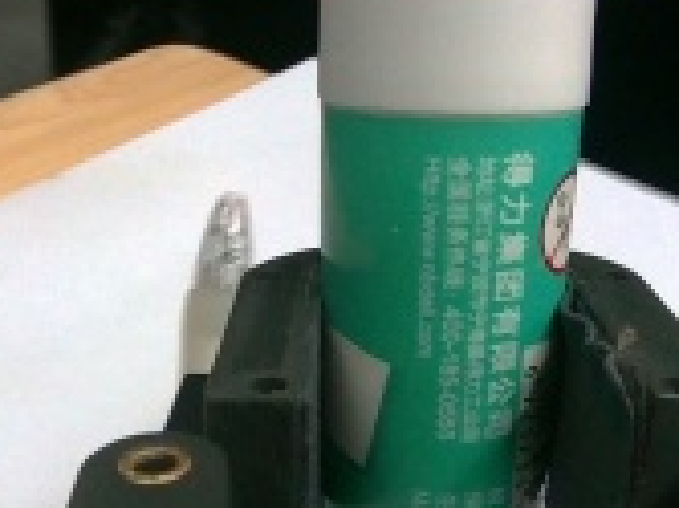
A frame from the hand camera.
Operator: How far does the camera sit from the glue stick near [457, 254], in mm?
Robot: 86 mm
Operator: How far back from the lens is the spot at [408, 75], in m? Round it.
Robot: 0.08 m
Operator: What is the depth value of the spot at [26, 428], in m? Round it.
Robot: 0.25 m
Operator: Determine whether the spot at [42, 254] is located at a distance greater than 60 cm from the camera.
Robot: no
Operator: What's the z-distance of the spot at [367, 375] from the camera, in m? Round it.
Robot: 0.09 m
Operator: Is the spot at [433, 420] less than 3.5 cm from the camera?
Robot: no
